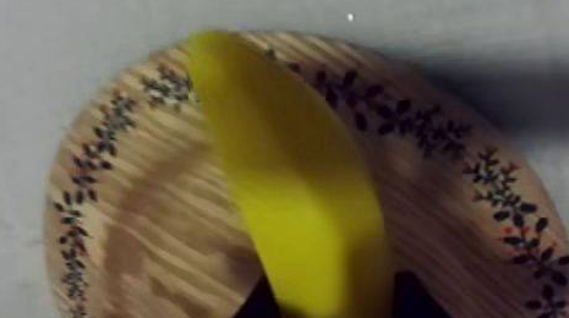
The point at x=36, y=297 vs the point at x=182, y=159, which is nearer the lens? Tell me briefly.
The point at x=182, y=159, it seems.
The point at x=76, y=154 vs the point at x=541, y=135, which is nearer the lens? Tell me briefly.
The point at x=541, y=135, it seems.
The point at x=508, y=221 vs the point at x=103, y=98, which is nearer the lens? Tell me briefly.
The point at x=508, y=221, it seems.
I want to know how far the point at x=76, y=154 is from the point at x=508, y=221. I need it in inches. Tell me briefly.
9.1 inches or so.
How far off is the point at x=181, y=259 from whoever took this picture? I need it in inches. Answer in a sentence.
The camera is 10.2 inches from the point at x=181, y=259.
